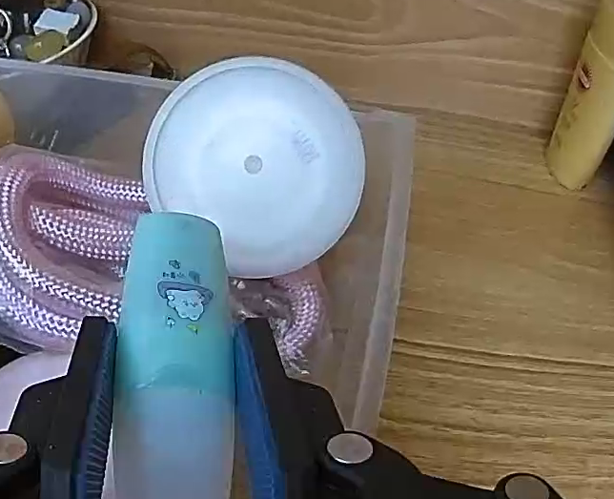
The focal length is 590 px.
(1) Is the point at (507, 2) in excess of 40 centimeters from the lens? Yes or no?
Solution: No.
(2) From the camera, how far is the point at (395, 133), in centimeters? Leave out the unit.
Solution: 19.0
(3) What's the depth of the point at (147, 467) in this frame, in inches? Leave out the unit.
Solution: 4.2
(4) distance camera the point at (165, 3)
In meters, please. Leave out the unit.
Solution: 0.300
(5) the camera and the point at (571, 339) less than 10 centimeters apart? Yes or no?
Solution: No.
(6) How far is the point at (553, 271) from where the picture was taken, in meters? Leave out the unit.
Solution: 0.263
